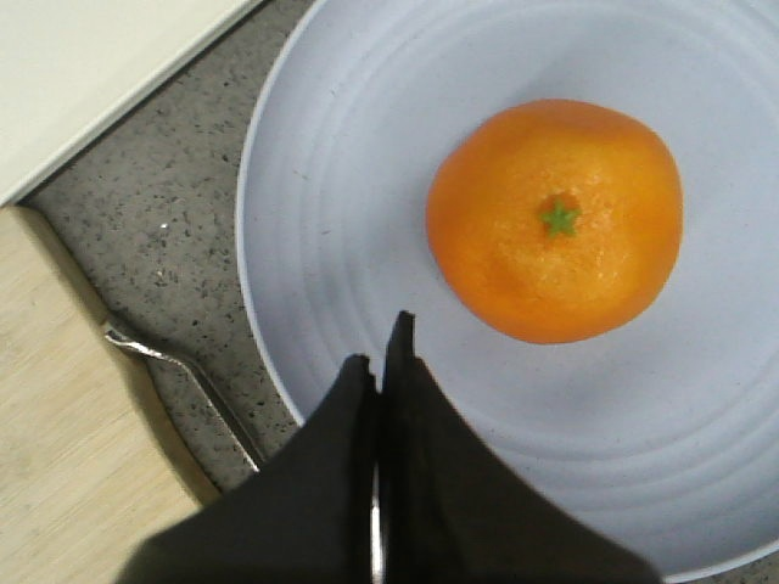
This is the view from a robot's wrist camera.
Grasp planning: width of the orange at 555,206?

Around 73 mm across.

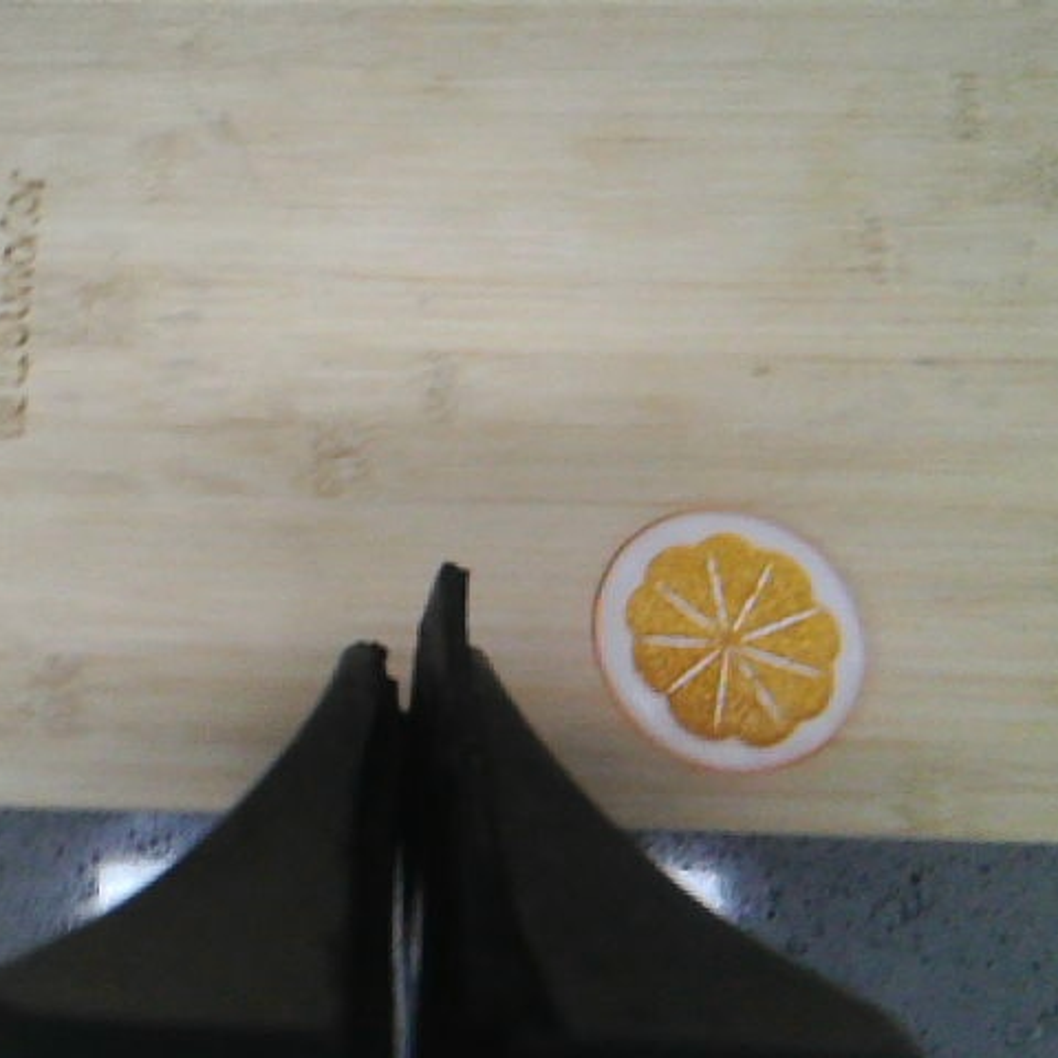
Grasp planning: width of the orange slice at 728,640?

Around 58 mm across.

